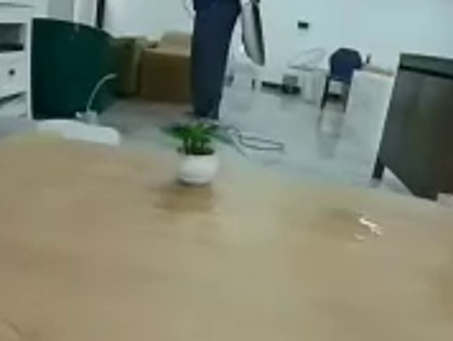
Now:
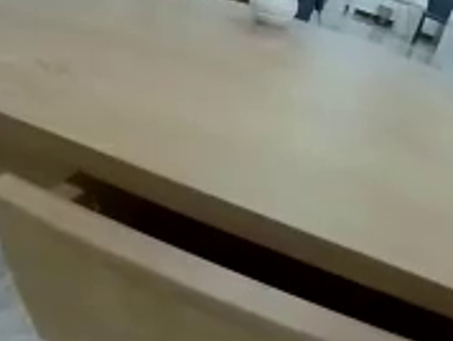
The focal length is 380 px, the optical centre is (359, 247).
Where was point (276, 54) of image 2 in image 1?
[211, 236]
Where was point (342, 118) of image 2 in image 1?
[289, 315]
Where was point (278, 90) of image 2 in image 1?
[228, 297]
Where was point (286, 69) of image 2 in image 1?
[226, 259]
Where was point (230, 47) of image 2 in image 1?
[169, 241]
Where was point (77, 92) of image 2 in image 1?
out of view
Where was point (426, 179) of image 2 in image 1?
out of view
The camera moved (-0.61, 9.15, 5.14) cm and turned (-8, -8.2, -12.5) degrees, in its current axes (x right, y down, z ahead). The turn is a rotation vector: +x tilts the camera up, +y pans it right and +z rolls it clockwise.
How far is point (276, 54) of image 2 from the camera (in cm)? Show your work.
Match in image 1: (211, 236)
Lens distortion: too large to triangulate
Depth ≈ 33.2 cm
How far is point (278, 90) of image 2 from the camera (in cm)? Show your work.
Match in image 1: (228, 297)
Lens distortion: too large to triangulate
Depth ≈ 25.7 cm
